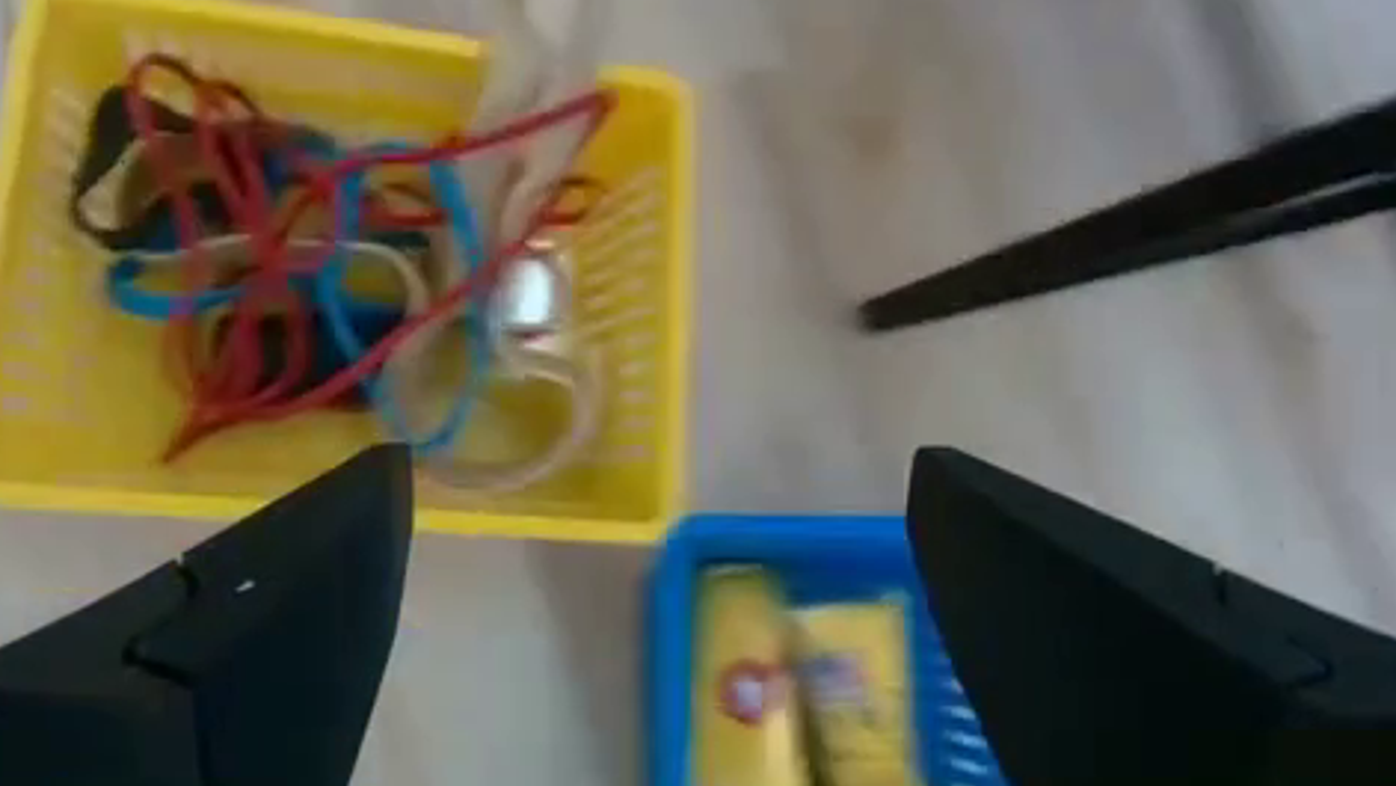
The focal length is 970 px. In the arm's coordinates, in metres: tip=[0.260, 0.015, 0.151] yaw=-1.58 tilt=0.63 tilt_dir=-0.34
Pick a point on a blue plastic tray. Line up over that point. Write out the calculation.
Blue plastic tray: pixel (840, 556)
Where the gripper would land: (508, 512)
Error right in the picture ≈ 0.088 m
Error up in the picture ≈ -0.009 m
Picture right, in the arm's axes = (cos(yaw), sin(yaw)) = (cos(-1.58), sin(-1.58)) = (-0.009, -1.000)
Picture up, in the arm's axes = (-sin(yaw), cos(yaw)) = (1.000, -0.009)
Move = error right * picture right + error up * picture up = 0.088 * (-0.009, -1.000) + (-0.009) * (1.000, -0.009) = (-0.010, -0.088) m
Target = tip + move = (0.260, 0.015) + (-0.010, -0.088) = (0.250, -0.073) m
Distance to move = sqrt((-0.010)^2 + (-0.088)^2) = 0.089 m
Lined up already (within 0.02 m)? 0.089 >= 0.02, so no
